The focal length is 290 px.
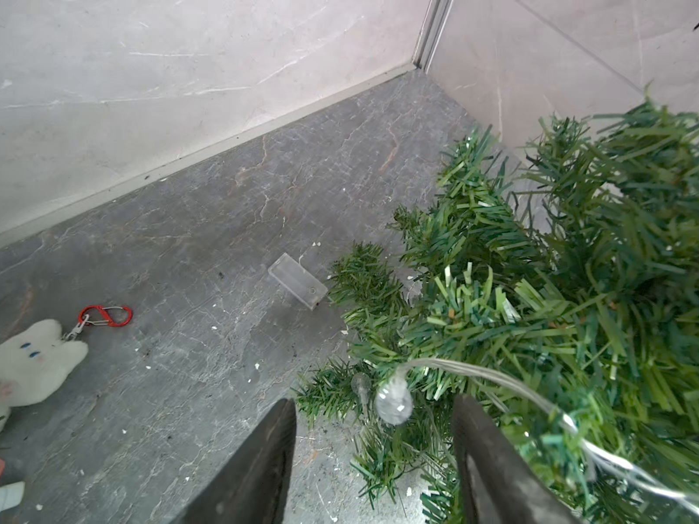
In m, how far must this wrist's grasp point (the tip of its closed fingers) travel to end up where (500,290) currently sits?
0.072

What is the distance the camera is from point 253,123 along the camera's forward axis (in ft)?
1.704

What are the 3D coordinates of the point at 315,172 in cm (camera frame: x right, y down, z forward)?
(-5.5, -14.4, 49.8)

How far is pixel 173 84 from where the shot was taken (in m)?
0.406

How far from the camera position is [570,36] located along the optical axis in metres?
0.472

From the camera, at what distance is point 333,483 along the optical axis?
33.0cm

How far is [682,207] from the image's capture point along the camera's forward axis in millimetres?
98

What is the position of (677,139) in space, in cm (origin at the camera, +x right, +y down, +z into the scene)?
(13.1, -4.6, 10.4)

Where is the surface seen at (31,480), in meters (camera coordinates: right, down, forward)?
(-0.290, 0.187, 0.305)

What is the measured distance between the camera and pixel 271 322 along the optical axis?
0.390 m

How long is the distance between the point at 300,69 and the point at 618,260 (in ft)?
1.785

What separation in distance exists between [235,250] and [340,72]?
0.395 meters

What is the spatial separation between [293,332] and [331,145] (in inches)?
12.50

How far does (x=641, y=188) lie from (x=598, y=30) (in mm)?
560

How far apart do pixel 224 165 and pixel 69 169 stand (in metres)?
0.180

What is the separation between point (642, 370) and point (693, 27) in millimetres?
584

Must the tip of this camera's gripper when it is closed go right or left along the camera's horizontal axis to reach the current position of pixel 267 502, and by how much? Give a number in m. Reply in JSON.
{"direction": "left", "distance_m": 0.028}

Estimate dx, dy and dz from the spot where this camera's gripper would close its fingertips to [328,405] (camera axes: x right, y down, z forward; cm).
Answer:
(-2.5, 6.5, 15.5)

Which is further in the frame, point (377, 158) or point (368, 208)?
point (377, 158)

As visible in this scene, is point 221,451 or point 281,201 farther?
point 281,201

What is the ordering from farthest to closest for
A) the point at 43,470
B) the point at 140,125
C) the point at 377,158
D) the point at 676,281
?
the point at 377,158, the point at 140,125, the point at 43,470, the point at 676,281

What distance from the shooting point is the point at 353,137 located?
1.788 feet

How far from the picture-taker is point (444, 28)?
24.79 inches

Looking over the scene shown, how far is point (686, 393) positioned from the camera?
98 millimetres

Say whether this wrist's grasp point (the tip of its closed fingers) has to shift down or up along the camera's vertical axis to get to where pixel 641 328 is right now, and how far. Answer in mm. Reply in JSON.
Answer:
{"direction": "up", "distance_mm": 22}

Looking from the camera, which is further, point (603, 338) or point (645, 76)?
point (645, 76)

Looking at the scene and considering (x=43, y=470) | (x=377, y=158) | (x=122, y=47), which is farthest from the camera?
(x=377, y=158)
